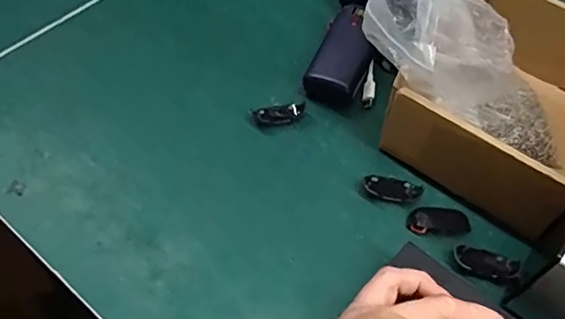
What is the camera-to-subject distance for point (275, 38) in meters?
0.473

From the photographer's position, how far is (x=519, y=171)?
336 millimetres

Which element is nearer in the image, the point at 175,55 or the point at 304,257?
the point at 304,257

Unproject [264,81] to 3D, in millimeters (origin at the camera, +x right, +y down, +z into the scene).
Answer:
(-15, -68, 438)

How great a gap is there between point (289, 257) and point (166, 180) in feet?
0.341

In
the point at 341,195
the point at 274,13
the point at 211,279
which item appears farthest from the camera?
the point at 274,13

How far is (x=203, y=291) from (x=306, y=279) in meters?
0.068

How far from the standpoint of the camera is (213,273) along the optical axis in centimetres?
33.6

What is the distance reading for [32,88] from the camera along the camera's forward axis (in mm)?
422

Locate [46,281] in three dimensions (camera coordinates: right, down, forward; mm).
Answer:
(-326, 169, 702)

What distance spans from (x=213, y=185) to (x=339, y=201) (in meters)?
0.091

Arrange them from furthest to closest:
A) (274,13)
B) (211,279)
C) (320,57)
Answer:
(274,13) → (320,57) → (211,279)

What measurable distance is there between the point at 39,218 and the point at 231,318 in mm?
155

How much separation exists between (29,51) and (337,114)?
284 millimetres

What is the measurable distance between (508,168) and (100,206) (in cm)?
28.2

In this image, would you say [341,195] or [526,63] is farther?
[526,63]

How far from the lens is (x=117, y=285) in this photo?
0.323 metres

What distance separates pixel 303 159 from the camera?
0.387 meters

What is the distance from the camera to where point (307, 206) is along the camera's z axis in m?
0.364

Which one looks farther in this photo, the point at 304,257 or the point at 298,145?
the point at 298,145

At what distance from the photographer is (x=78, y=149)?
386 mm

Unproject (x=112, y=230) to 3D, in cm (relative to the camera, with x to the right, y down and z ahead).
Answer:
(-11.7, 4.8, 34.9)

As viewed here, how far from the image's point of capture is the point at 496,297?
13.18 inches
